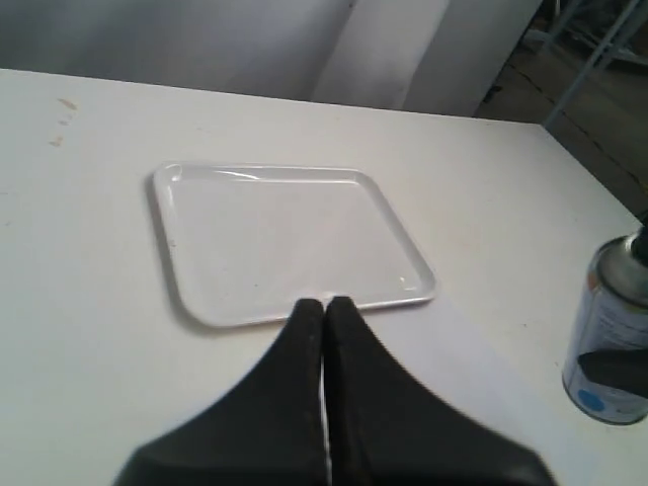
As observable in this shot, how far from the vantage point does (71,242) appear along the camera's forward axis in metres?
0.428

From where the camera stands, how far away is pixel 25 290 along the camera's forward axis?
1.252 feet

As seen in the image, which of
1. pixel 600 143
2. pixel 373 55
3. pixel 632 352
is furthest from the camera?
pixel 600 143

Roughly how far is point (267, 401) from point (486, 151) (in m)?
0.847

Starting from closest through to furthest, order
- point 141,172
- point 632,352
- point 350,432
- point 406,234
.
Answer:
point 350,432, point 632,352, point 141,172, point 406,234

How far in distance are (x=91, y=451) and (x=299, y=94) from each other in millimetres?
737

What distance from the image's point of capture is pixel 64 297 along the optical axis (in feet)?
1.275

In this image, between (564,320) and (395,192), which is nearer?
(564,320)

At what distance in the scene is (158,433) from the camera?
338 millimetres

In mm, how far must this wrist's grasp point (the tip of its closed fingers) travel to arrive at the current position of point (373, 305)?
374

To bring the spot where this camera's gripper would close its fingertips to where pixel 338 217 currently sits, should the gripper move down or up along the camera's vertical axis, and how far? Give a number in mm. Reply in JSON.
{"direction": "up", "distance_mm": 36}

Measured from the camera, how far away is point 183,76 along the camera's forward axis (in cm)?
81.6

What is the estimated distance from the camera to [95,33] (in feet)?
2.330

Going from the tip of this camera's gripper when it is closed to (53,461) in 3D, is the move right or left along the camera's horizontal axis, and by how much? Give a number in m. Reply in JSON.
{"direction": "left", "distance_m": 0.165}

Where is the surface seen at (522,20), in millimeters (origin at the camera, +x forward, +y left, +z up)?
(957, -381, 380)

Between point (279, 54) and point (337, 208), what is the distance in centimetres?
39.1

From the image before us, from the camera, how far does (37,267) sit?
399mm

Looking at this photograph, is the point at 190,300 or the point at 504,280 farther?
the point at 504,280

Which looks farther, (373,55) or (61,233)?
(373,55)

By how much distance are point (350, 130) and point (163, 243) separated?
1.246 feet

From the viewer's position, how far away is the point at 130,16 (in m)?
0.716

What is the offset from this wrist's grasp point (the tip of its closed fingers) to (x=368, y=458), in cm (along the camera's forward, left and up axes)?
(-6.5, -0.3, 0.6)

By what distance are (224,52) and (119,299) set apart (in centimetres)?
53.4

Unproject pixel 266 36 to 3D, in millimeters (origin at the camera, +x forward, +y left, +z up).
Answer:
(828, 92, 304)

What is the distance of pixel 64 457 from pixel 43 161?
0.291 meters

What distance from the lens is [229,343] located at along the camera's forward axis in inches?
16.05

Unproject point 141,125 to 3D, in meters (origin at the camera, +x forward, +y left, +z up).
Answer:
(0.584, 0.211, 0.111)
